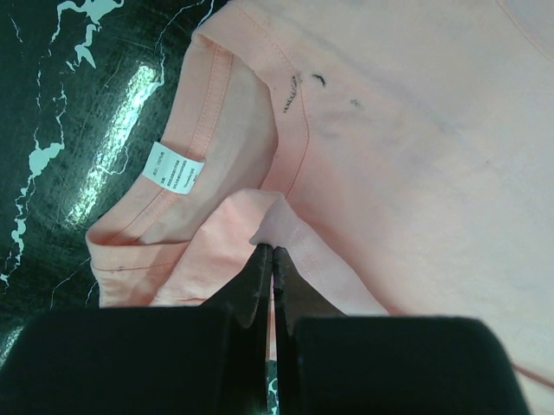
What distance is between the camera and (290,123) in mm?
208

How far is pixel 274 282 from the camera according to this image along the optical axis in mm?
101

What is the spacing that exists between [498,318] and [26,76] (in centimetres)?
43.6

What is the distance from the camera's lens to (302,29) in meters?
0.19

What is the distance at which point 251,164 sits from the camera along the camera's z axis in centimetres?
21.6

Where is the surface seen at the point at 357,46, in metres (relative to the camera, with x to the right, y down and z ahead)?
(0.047, -0.098, 0.199)

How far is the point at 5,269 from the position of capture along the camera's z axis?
23.4 cm

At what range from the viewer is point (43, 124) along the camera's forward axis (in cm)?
19.9

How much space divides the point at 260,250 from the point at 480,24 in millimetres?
200

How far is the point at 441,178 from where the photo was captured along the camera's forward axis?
0.816 ft

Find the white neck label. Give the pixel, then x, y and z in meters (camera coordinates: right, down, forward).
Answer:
(173, 171), at (-0.062, -0.023, 0.200)

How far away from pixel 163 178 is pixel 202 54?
0.07m

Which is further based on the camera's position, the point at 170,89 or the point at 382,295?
the point at 382,295

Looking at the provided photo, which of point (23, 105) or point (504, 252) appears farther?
point (504, 252)

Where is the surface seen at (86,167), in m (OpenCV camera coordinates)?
(-0.122, -0.028, 0.213)

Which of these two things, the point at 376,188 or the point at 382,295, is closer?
the point at 376,188

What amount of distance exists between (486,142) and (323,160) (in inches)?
4.87

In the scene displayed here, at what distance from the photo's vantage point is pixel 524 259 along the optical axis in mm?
303
